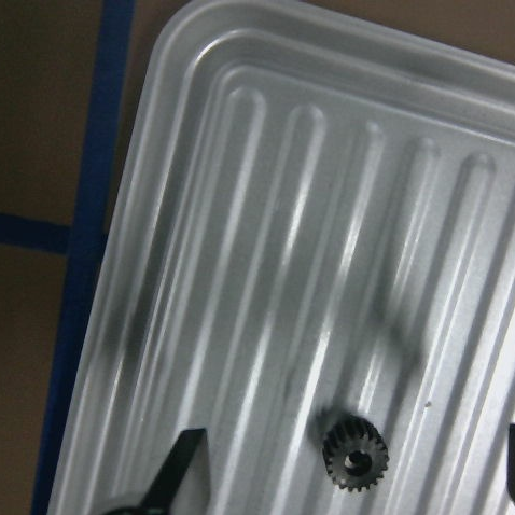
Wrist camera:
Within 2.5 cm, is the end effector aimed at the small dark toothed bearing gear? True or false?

True.

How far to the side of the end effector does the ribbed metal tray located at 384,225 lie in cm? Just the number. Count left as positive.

-1.1

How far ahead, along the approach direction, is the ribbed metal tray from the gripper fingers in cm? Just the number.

2.0

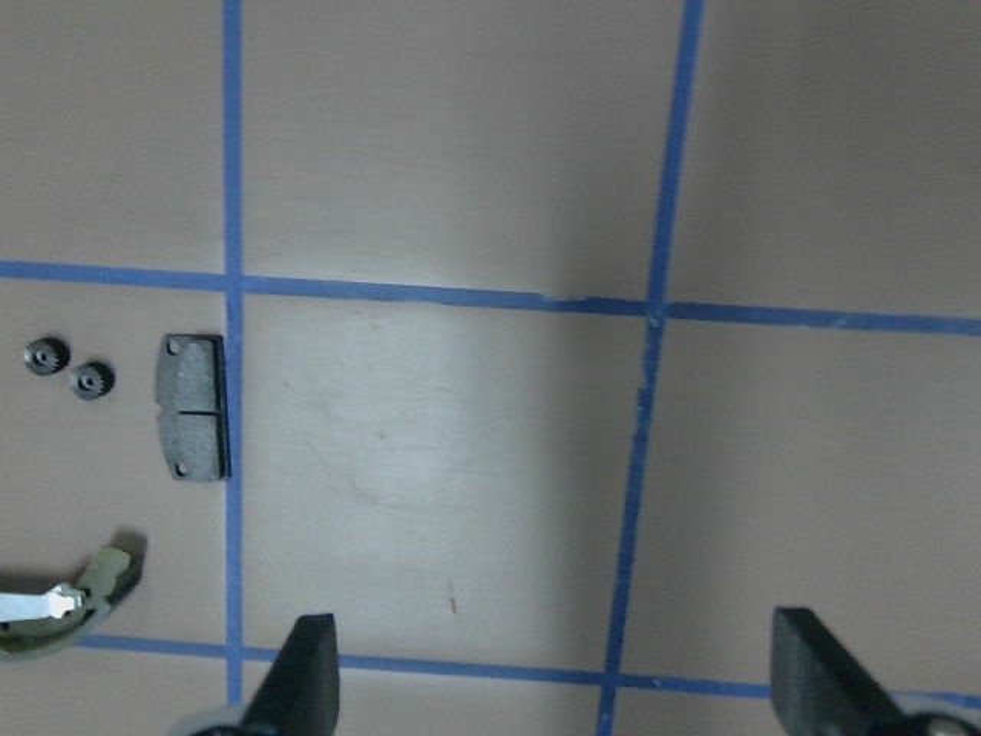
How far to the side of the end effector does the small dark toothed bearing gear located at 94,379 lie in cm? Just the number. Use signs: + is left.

24.5

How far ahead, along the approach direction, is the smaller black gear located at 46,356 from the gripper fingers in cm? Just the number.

25.1

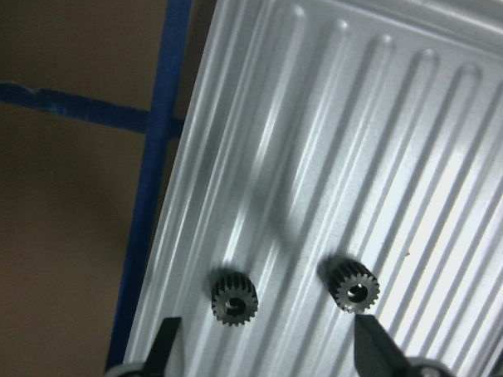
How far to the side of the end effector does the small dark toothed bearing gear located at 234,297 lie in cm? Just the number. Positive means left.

1.4

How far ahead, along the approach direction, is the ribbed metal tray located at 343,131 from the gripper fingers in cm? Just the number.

2.1

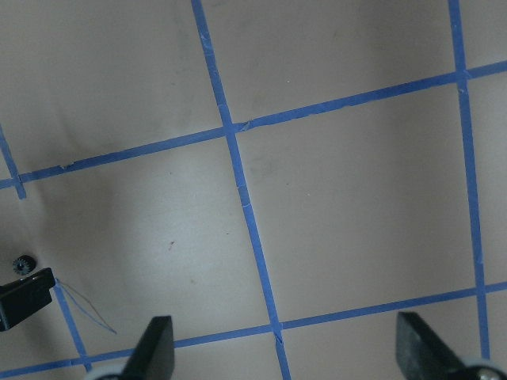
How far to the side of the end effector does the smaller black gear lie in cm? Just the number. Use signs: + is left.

27.9

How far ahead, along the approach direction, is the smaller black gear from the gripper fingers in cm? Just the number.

26.1

